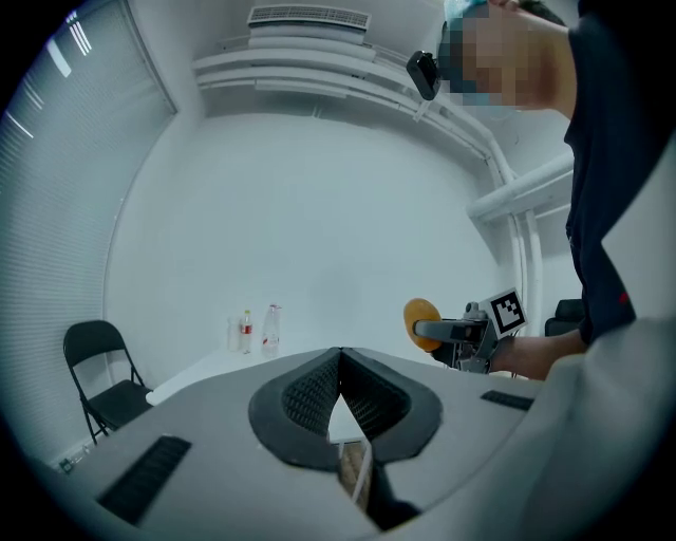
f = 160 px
What's the distance to the orange fruit near (419,310) from the camera position, in cm? Just the number. Answer: 24.5
How far off is pixel (323,219) from whoever took this picture, in cm? Just the number. Answer: 101.8
What depth does the camera see pixel (401,145) at, in cm? Just the number. Answer: 127.3
what depth is pixel (457,295) at
In cm, please. Just the number. Answer: 116.7
